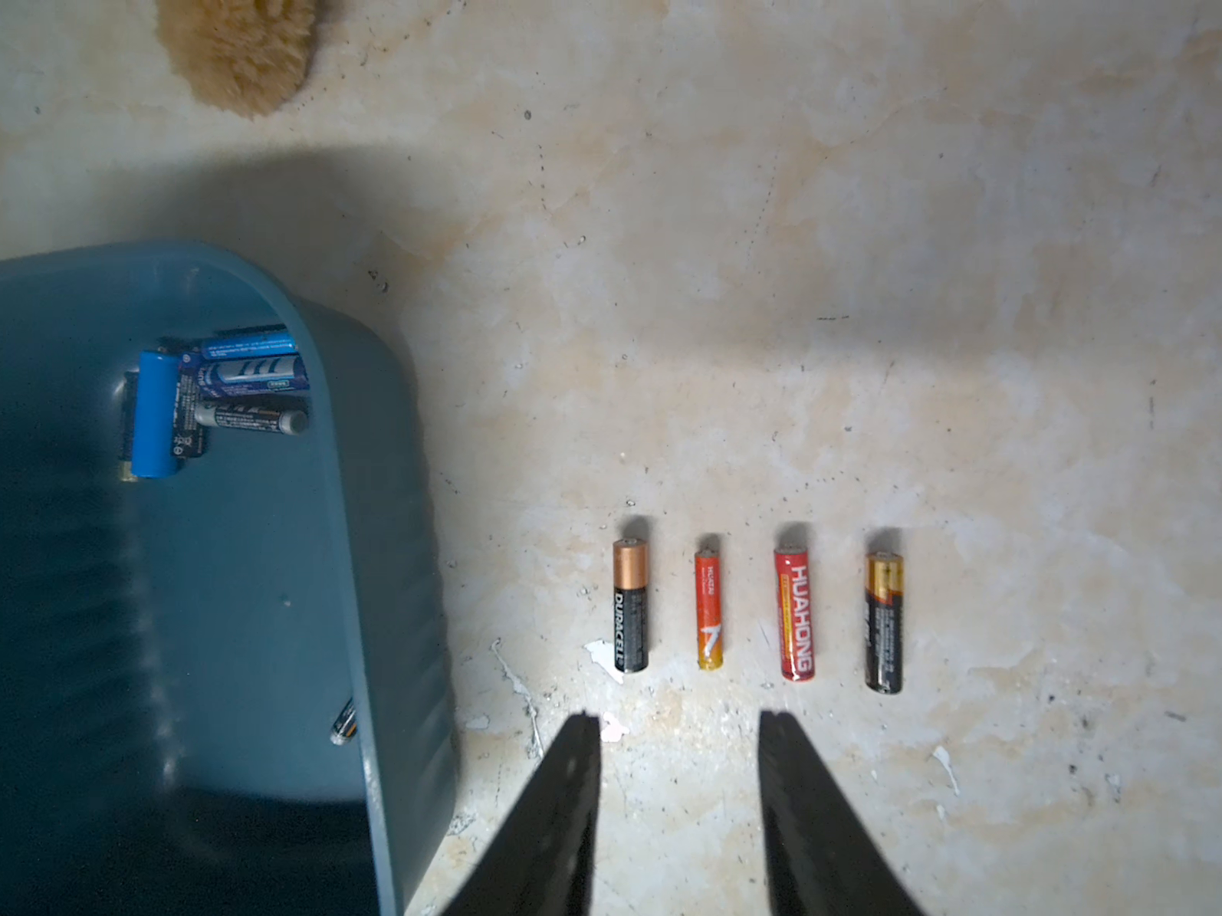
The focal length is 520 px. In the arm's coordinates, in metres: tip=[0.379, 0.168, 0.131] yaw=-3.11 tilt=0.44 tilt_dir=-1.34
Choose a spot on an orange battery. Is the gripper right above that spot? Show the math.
Orange battery: at (710, 566)
Going straight down, the gripper lands at: (692, 582)
Offset right in the image ~ 0.007 m
Offset up in the image ~ 0.007 m
Image right, in the arm's axes = (cos(yaw), sin(yaw)) = (cos(-3.11), sin(-3.11)) = (-1.000, -0.032)
Image up, in the arm's axes = (-sin(yaw), cos(yaw)) = (0.032, -1.000)
Move = offset right * image right + offset up * image up = 0.007 * (-1.000, -0.032) + 0.007 * (0.032, -1.000) = (-0.007, -0.007) m
Goal = tip + move = (0.379, 0.168) + (-0.007, -0.007) = (0.372, 0.161) m
Distance to move = sqrt((-0.007)**2 + (-0.007)**2) = 0.010 m
Lined up (within 0.02 m)? 0.010 < 0.02, so yes
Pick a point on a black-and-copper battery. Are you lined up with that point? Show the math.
Black-and-copper battery: at (628, 547)
Going straight down, the gripper lands at: (692, 582)
Offset right in the image ~ -0.026 m
Offset up in the image ~ 0.014 m
Image right, in the arm's axes = (cos(yaw), sin(yaw)) = (cos(-3.11), sin(-3.11)) = (-1.000, -0.032)
Image up, in the arm's axes = (-sin(yaw), cos(yaw)) = (0.032, -1.000)
Move = offset right * image right + offset up * image up = -0.026 * (-1.000, -0.032) + 0.014 * (0.032, -1.000) = (0.026, -0.013) m
Goal = tip + move = (0.379, 0.168) + (0.026, -0.013) = (0.405, 0.155) m
Distance to move = sqrt(0.026**2 + (-0.013)**2) = 0.029 m
Lined up (within 0.02 m)? 0.029 >= 0.02, so no
